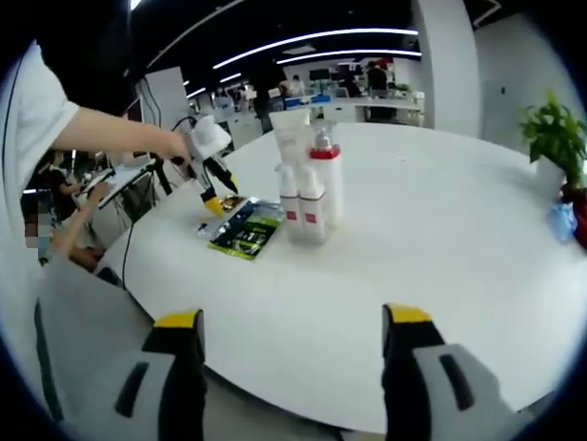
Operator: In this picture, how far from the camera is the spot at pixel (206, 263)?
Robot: 30.2 cm
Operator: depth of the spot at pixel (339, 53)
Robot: 365.8 cm
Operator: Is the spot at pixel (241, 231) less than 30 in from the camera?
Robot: yes
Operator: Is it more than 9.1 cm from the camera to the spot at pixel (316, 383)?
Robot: yes
